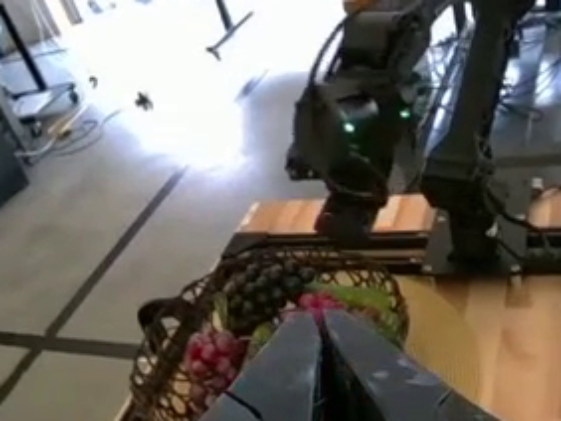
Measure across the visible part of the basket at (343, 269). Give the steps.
Actual size ≈ 35.3 cm
Opposite edges: (132, 378), (387, 270)
Size in the image = √((387 - 132)² + (378 - 270)²) = 277 px
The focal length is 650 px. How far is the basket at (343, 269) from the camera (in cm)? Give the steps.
Distance from the camera = focal length · actual size / size in the image = 650 · 35.3 / 277 = 82.8 cm
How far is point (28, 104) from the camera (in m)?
4.796
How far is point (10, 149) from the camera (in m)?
3.771
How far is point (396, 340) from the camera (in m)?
0.674
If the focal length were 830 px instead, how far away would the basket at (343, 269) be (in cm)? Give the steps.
Distance from the camera = focal length · actual size / size in the image = 830 · 35.3 / 277 = 105.8 cm
